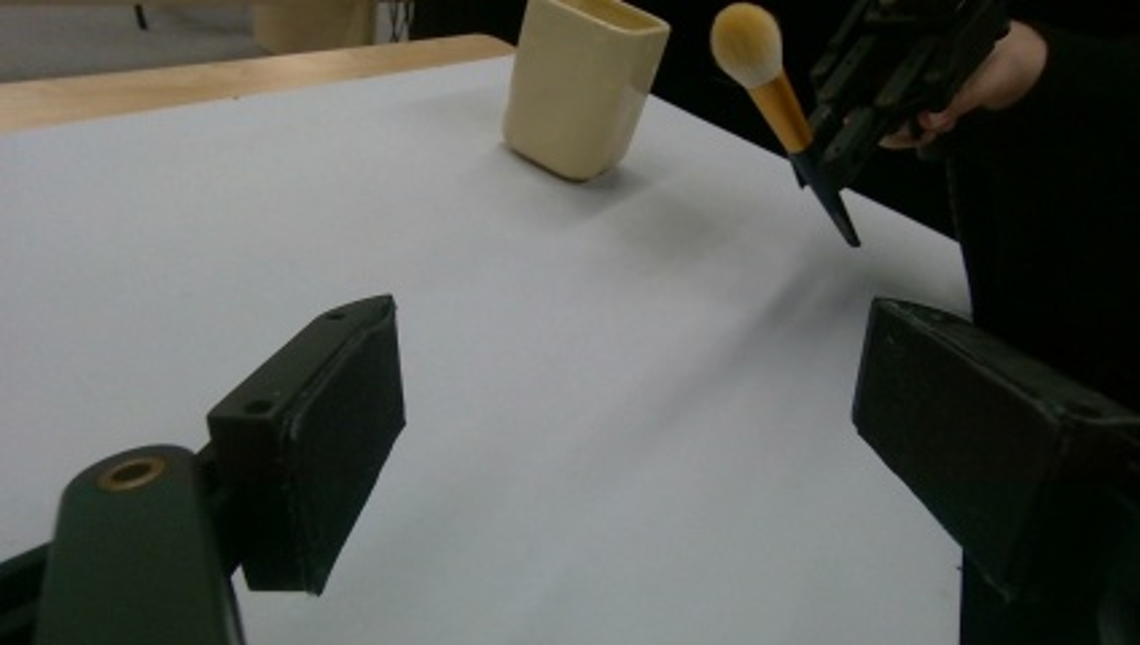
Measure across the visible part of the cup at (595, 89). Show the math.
Physical size ≈ 9.4 cm
Edge pixels: (514, 63), (641, 105)
Size in pixels = sqrt((641 - 514)^2 + (105 - 63)^2) = 134 px
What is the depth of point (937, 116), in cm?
30.4
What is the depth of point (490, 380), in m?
0.27
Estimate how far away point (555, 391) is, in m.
0.27
